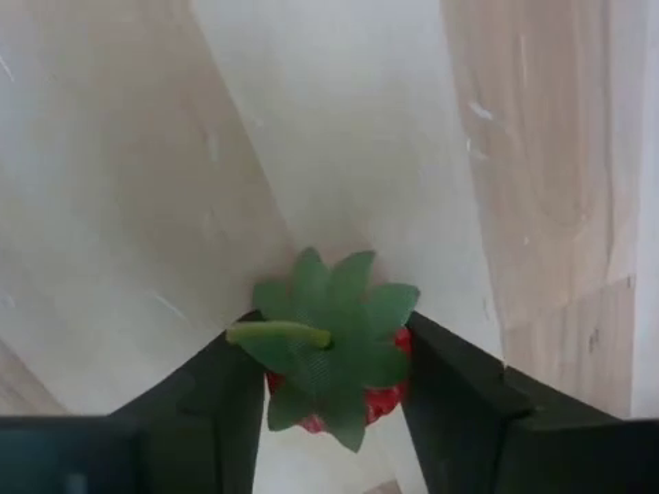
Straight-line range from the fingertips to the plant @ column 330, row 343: 1.6 centimetres.
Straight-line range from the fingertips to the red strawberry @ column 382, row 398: 2.2 centimetres.
